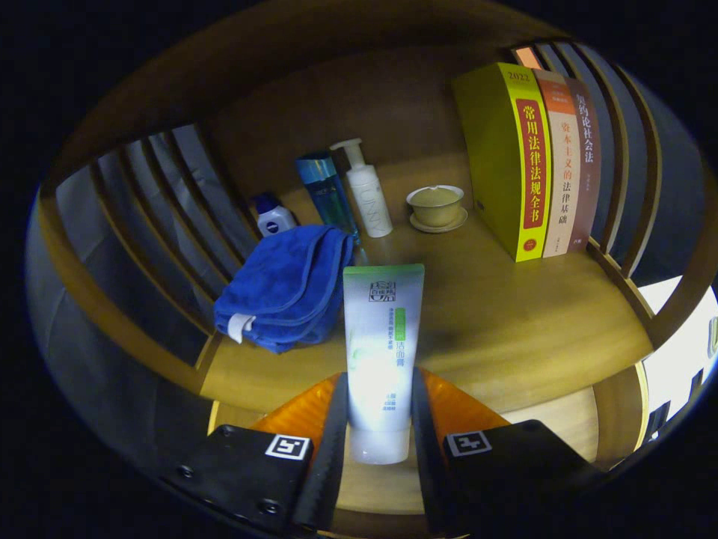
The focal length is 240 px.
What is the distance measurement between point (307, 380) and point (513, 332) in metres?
0.211

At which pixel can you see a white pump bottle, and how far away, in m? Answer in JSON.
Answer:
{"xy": [366, 191], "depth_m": 0.344}

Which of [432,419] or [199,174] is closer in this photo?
[432,419]

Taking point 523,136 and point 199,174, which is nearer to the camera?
point 523,136

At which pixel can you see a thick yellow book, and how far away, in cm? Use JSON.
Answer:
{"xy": [504, 162], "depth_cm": 19.7}

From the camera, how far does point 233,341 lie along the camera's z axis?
29.8cm

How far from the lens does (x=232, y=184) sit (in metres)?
0.368

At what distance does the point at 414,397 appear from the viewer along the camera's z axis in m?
0.103

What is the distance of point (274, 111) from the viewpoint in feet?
0.919

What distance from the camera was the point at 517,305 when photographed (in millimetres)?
206

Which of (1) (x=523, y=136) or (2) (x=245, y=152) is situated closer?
(1) (x=523, y=136)

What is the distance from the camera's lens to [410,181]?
1.166ft

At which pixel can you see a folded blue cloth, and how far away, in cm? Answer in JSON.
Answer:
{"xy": [283, 288], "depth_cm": 26.5}

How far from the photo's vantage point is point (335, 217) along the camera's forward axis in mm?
353

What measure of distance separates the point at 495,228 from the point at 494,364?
21.9 cm

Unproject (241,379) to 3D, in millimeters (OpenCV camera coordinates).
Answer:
(-148, 153, 240)

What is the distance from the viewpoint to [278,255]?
0.290 m

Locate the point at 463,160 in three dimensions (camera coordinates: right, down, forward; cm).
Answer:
(15.9, -19.8, 31.5)

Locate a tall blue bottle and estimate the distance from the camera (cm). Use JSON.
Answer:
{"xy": [326, 191], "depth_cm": 32.9}

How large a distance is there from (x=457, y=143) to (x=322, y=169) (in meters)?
0.207

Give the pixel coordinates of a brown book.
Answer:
(584, 162)

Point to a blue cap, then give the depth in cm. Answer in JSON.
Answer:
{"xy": [265, 202], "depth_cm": 38.3}

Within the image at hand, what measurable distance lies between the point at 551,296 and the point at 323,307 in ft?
0.809
